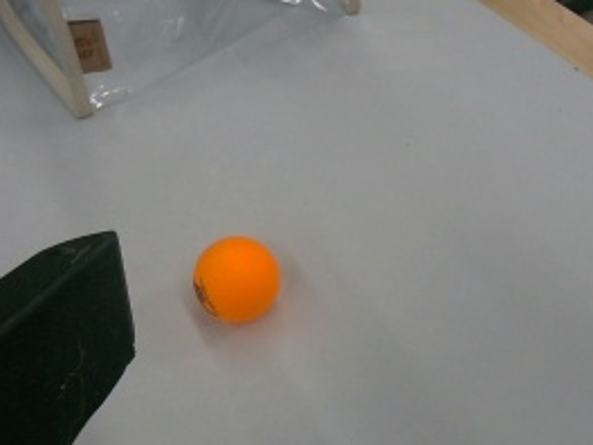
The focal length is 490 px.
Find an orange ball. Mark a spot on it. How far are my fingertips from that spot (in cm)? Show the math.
Where the fingertips would meet: at (374, 284), depth: about 11.2 cm
Orange ball: at (239, 279), depth: about 21.5 cm
Forward = object depth - fingertip depth = 21.5 - 11.2 = 10.3 cm
Right of the fingertips: about -5.1 cm
Down from the fingertips: about 0.4 cm
Straight-line distance = sqrt(forward^2 + right^2 + down^2) = sqrt(10.3^2 + (-5.1)^2 + 0.4^2) = 11.5 cm
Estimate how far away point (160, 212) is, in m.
0.273
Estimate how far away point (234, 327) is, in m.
0.238
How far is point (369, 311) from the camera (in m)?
0.248
